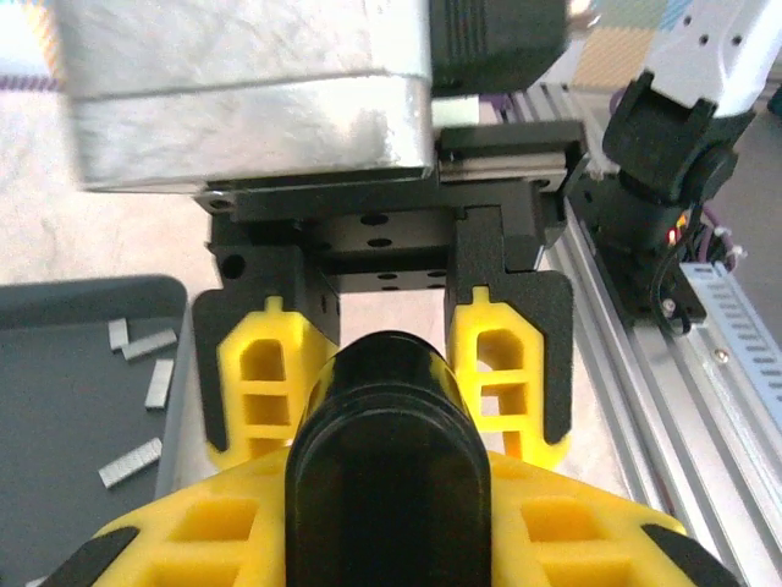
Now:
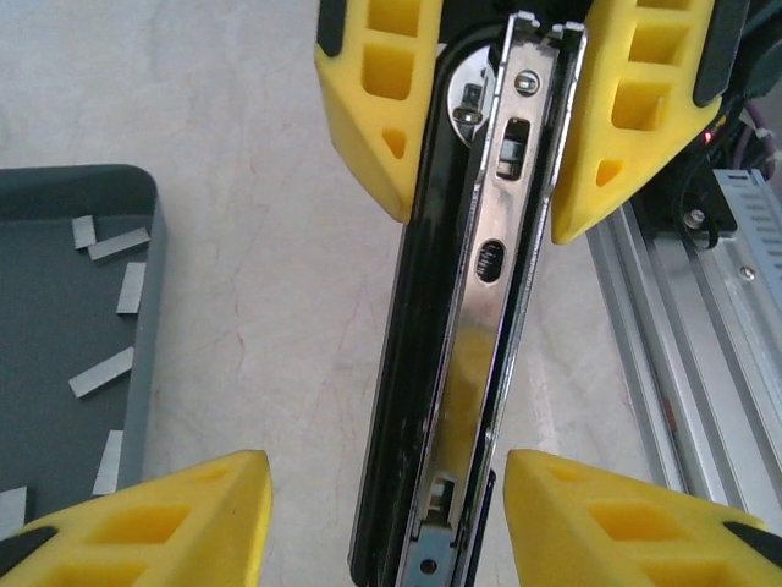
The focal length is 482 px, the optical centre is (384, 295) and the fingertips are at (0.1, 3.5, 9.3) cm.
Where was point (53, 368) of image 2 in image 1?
[84, 458]
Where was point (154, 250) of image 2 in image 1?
[183, 349]
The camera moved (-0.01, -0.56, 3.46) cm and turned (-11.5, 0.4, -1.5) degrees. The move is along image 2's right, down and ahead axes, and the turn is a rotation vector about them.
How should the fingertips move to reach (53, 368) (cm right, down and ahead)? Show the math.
Match in image 1: (84, 458)
Lens distortion: small
Corrected for the turn = (84, 458) rotated by (11.5, -0.4, 1.5) degrees = (90, 349)
Disparity in x = 90 − 53 = 37 px
Pixels from centre = 90 − 384 = -294 px
Depth = (focal length × move right − pixels from centre × move ahead) / disparity = (482 × (-0.01) − (-294) × 3.46) / 37 = (-4.82 − (-1017.24)) / 37 = 1012.42 / 37 = 27.4 cm
Right of the camera ≈ -19.1 cm
Down from the camera ≈ 4.3 cm
From the fingertips = (right, down, depth) − fingertips = (-19.1, 4.3, 27.4) − (0.1, 3.5, 9.3) = (-19.2, 0.8, 18.1) cm
Would closing now pinch that exact spot? no
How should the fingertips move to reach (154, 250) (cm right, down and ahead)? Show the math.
Match in image 1: (183, 349)
Lens distortion: small
Corrected for the turn = (183, 349) rotated by (11.5, -0.4, 1.5) degrees = (179, 247)
Disparity in x = 179 − 154 = 25 px
Pixels from centre = 179 − 384 = -205 px
Depth = (focal length × move right − pixels from centre × move ahead) / disparity = (482 × (-0.01) − (-205) × 3.46) / 25 = (-4.82 − (-709.3)) / 25 = 704.48 / 25 = 28.2 cm
Right of the camera ≈ -13.6 cm
Down from the camera ≈ -2.7 cm
From the fingertips = (right, down, depth) − fingertips = (-13.6, -2.7, 28.2) − (0.1, 3.5, 9.3) = (-13.7, -6.2, 18.9) cm
Would closing now pinch that exact spot? no
